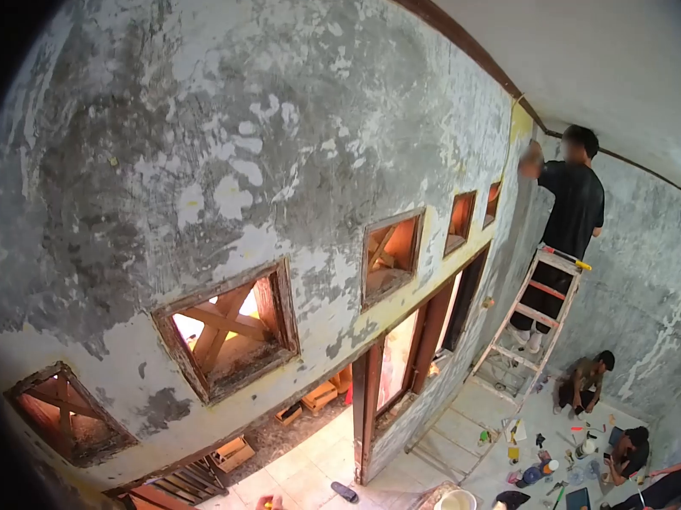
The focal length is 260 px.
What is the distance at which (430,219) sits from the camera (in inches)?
24.46

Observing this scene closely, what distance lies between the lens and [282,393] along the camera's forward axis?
1.512 feet

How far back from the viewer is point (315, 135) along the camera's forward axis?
12.24 inches

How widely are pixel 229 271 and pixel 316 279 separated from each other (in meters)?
0.154

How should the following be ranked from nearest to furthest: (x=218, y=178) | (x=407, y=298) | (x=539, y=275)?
(x=218, y=178)
(x=407, y=298)
(x=539, y=275)

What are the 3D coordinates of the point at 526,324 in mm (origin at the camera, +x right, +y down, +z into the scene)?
(1498, 580, 1685)

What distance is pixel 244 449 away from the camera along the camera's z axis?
6.167 ft

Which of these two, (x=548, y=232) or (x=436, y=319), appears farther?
(x=548, y=232)

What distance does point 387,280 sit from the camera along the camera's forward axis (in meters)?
0.619

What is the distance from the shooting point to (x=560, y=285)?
1.301 m

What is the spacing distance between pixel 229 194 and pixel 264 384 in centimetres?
33.1

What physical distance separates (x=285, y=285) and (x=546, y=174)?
4.965 ft

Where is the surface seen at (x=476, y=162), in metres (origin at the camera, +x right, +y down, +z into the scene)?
(0.426, -0.301, 0.717)

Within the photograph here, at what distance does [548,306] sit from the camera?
142.0 cm

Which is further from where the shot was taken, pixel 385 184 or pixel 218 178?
pixel 385 184

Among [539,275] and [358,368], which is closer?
[358,368]

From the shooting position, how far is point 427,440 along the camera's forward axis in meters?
1.978

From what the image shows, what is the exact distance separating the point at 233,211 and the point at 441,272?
0.688m

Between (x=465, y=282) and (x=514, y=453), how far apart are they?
2172mm

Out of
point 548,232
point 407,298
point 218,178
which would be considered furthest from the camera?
point 548,232

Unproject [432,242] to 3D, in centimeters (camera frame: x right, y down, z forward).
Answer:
(24.7, -3.4, 67.6)

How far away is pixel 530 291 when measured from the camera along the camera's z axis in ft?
5.120

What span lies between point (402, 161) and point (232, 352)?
18.28 inches
